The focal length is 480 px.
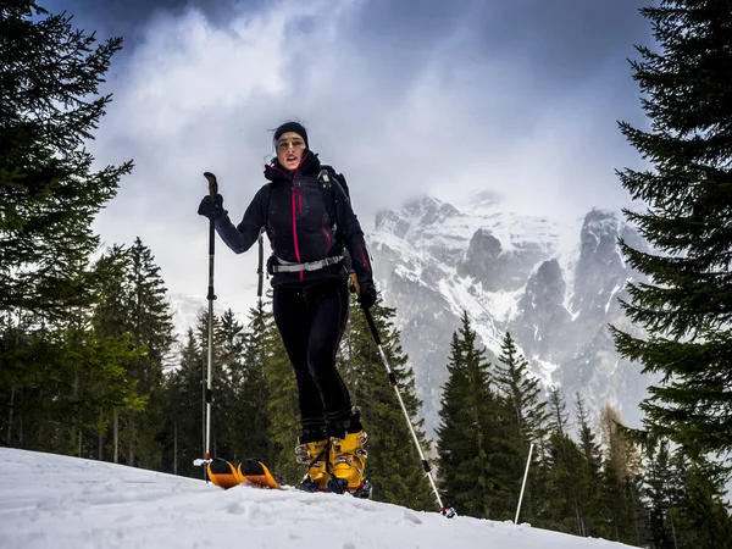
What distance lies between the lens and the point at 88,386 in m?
24.5

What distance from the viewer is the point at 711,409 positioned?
9.37 metres

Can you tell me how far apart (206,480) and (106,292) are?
26661 millimetres

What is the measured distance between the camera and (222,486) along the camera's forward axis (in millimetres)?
3771

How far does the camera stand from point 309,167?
499 cm

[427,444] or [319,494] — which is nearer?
[319,494]

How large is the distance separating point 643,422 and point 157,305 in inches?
1131

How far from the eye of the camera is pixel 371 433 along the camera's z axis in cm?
2344

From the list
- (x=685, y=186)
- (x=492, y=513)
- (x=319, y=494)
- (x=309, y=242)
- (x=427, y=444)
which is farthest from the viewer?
(x=492, y=513)

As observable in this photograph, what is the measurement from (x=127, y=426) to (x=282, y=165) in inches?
1143

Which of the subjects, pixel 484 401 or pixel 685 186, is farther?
pixel 484 401

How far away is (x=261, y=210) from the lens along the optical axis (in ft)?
16.6

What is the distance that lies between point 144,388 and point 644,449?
1148 inches

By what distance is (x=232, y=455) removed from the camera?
128ft

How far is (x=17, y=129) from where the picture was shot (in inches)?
355

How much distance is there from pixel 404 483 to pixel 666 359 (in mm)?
17481

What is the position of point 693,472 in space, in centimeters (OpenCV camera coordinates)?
(662, 401, 976)

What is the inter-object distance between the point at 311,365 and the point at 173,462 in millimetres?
40564

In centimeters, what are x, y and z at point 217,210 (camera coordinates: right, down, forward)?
(-149, -64, 484)

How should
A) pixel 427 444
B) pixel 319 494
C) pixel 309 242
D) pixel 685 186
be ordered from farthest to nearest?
pixel 427 444
pixel 685 186
pixel 309 242
pixel 319 494

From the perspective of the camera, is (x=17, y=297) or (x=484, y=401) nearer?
(x=17, y=297)

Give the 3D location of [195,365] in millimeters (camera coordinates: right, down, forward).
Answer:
(-13943, 7446, 39562)

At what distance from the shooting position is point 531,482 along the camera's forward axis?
29516 mm
